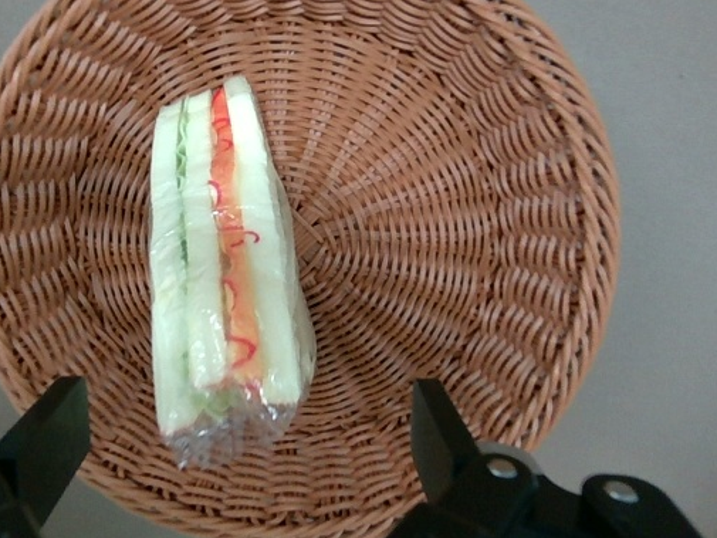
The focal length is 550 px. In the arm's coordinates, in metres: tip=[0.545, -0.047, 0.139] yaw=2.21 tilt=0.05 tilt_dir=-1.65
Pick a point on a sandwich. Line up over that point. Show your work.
Sandwich: at (223, 276)
Spot straight below the gripper: (259, 363)
Offset right in the image ≈ -0.014 m
Offset up in the image ≈ 0.024 m
Image right, in the arm's axes = (cos(yaw), sin(yaw)) = (cos(2.21), sin(2.21)) = (-0.597, 0.803)
Image up, in the arm's axes = (-sin(yaw), cos(yaw)) = (-0.803, -0.597)
Move = offset right × image right + offset up × image up = -0.014 × (-0.597, 0.803) + 0.024 × (-0.803, -0.597) = (-0.011, -0.026) m
Target = tip + move = (0.545, -0.047) + (-0.011, -0.026) = (0.534, -0.073) m
Length of the move = √((-0.011)² + (-0.026)²) = 0.028 m
Lined up before moving (within 0.02 m)? 0.028 ≥ 0.02, so no
